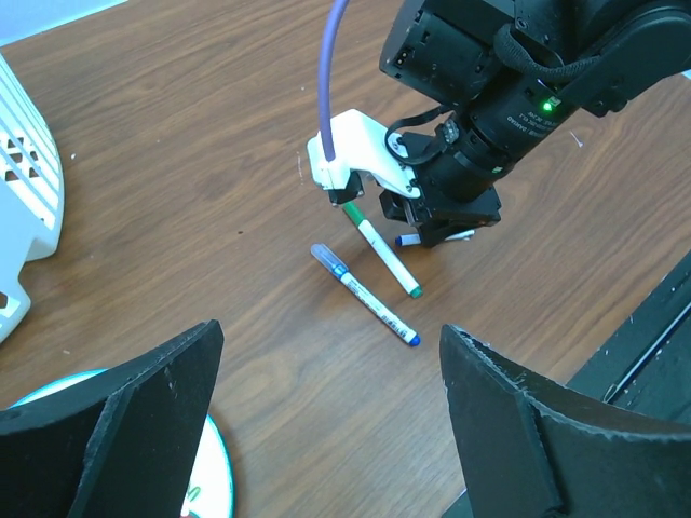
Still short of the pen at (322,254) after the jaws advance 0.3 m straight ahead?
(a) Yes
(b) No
b
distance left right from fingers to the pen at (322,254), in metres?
0.019 m to the left
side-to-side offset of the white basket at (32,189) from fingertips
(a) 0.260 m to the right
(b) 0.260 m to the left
b
